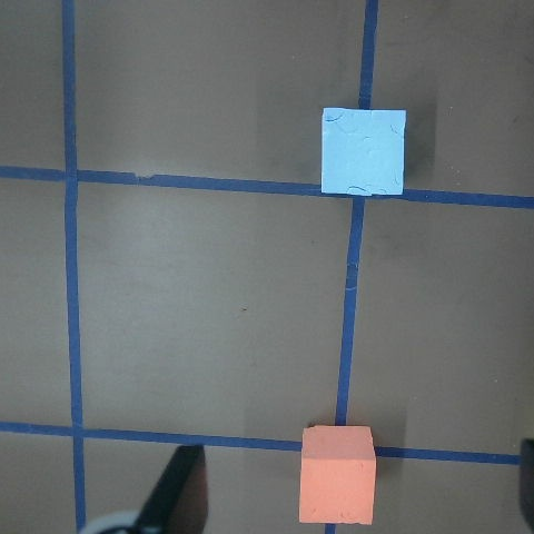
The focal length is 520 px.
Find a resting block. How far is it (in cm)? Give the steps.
Position in the image: (337, 478)
Edges: (301, 473), (374, 475)
Size in pixels = sqrt((374 - 301)**2 + (475 - 473)**2) = 73 px
Physical size ~ 6.0 cm
Distance = focal length * physical size / size in pixels = 520 * 6.0 / 73 = 42.7 cm
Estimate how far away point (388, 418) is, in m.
0.48
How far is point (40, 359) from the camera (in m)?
0.47
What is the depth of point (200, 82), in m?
0.42
